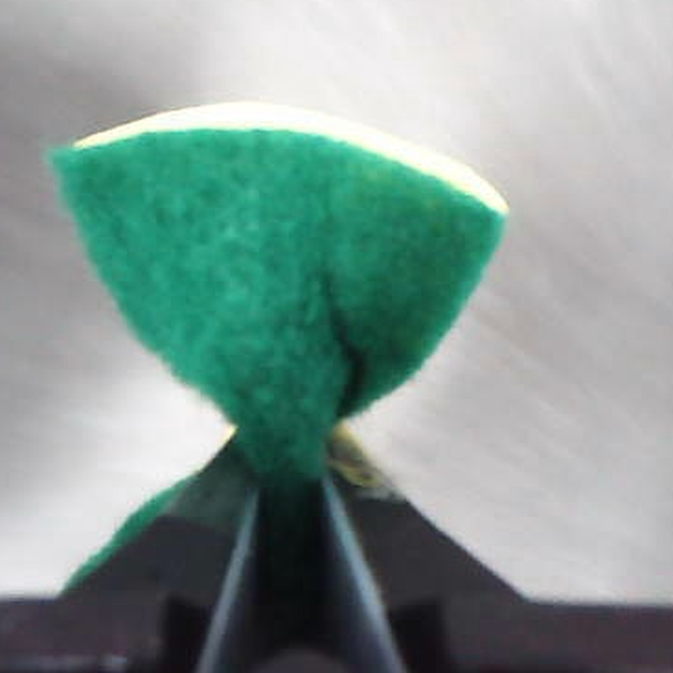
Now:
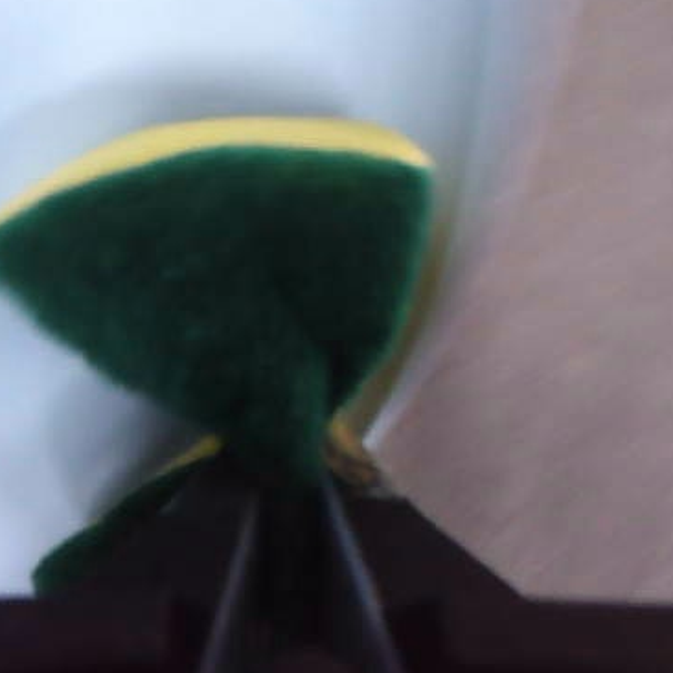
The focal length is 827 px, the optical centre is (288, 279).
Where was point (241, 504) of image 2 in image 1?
on the gripper
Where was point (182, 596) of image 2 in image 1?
on the gripper
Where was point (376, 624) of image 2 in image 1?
on the gripper
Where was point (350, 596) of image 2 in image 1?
on the gripper
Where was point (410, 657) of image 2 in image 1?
on the gripper
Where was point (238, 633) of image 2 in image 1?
on the gripper
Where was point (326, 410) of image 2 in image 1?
on the gripper
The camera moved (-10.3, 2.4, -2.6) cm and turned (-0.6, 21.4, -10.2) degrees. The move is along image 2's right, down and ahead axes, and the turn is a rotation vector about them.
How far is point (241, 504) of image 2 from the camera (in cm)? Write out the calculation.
Match in image 1: it moves with the camera, so can't triangulate
Depth by eye: about 9.9 cm
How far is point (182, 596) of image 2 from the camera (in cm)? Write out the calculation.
Match in image 1: it moves with the camera, so can't triangulate
Depth by eye: about 7.9 cm
